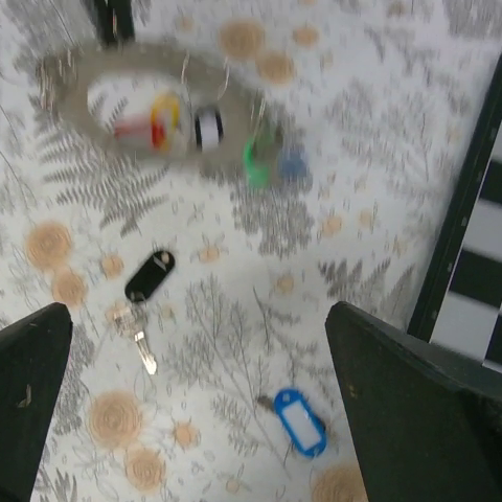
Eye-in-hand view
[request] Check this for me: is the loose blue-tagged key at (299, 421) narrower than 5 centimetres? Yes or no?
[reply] yes
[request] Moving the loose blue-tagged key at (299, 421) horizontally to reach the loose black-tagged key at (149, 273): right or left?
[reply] left
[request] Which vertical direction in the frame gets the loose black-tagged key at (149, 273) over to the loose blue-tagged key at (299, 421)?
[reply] down
